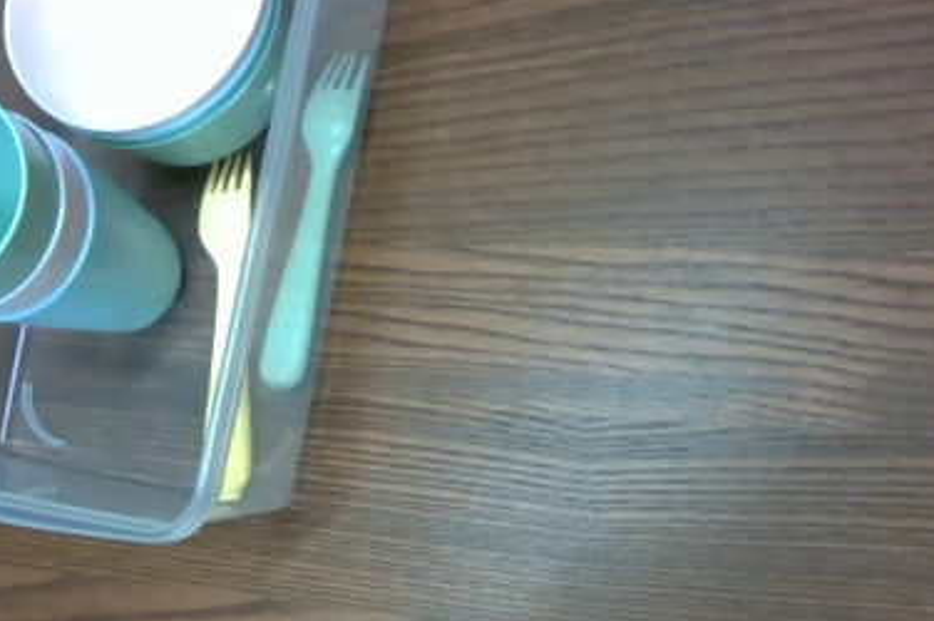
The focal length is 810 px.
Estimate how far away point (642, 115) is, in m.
0.35
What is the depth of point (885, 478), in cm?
31.0
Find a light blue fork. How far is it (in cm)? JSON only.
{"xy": [331, 117], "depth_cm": 31.5}
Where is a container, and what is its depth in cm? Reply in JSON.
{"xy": [48, 428], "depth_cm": 39.5}
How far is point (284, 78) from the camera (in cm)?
27.3
